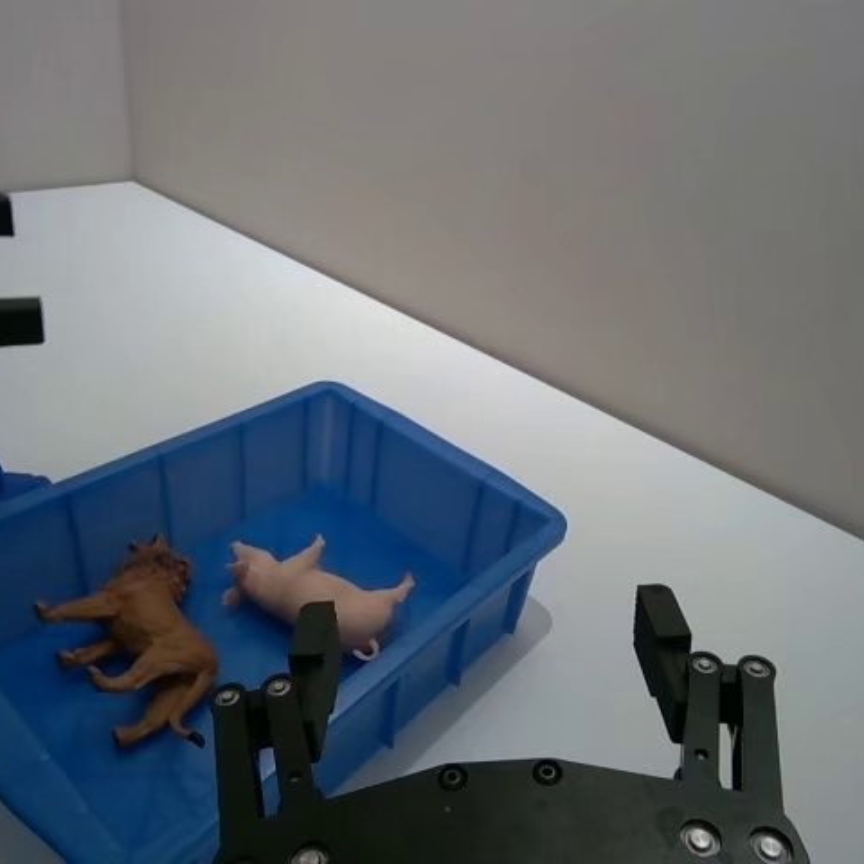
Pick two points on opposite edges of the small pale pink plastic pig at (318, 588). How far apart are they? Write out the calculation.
Actual size ≈ 8.4 cm
Endpoints: (234, 555), (390, 617)
Apparent size = √((390 - 234)² + (617 - 555)²) = 168 px
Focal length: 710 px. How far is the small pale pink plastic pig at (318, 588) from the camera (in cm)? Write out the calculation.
Distance = focal length × actual size / apparent size = 710 × 8.4 / 168 = 35.5 cm
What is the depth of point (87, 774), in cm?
27.4
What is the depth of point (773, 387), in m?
0.551
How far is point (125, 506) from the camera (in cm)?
33.1
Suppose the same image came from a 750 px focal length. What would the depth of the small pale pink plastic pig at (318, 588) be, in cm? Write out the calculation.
Distance = focal length × actual size / apparent size = 750 × 8.4 / 168 = 37.5 cm
